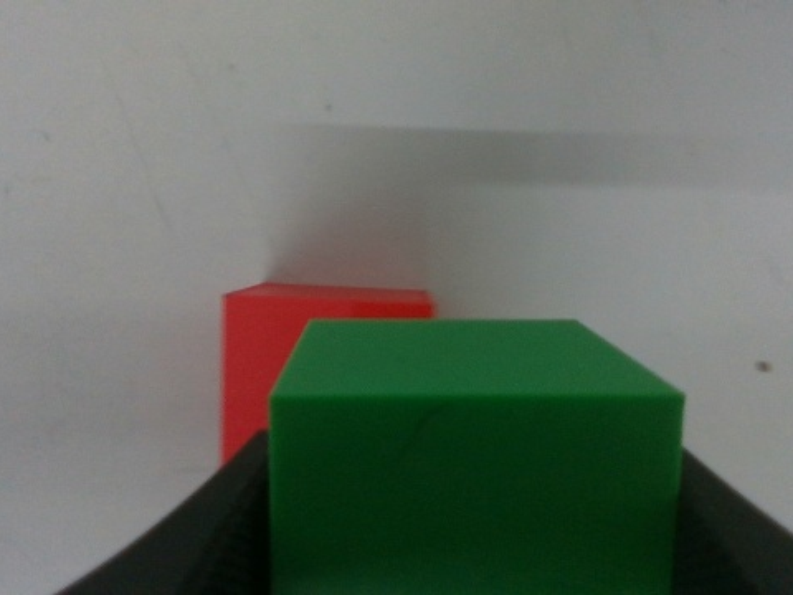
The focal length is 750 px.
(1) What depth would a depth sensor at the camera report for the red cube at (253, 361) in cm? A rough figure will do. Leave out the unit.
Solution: 19
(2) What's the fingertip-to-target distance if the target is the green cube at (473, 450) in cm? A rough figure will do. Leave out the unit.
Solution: 3
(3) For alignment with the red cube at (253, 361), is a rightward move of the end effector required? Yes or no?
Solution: no
